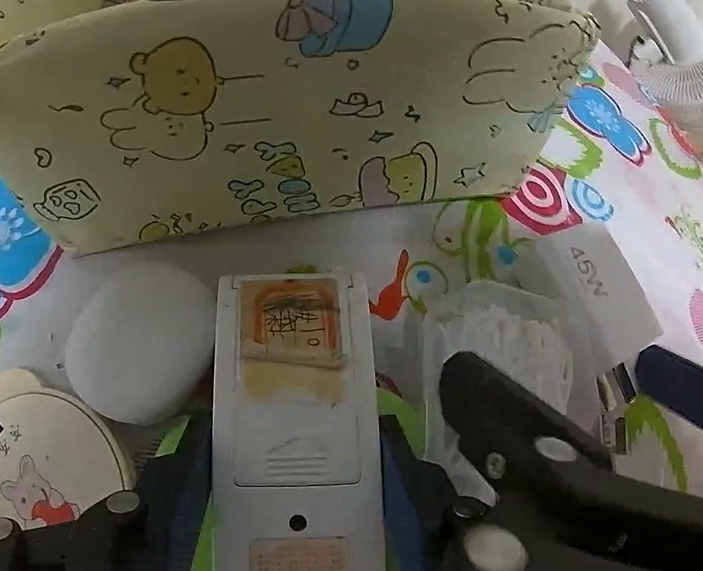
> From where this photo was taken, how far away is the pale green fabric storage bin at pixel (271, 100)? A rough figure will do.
11 cm
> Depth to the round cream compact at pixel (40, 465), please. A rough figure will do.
10 cm
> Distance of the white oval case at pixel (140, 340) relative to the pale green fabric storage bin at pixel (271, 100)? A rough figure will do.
8 cm
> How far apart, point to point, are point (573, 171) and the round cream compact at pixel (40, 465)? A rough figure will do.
28 cm
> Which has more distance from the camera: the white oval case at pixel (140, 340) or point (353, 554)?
the white oval case at pixel (140, 340)
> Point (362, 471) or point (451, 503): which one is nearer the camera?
point (451, 503)
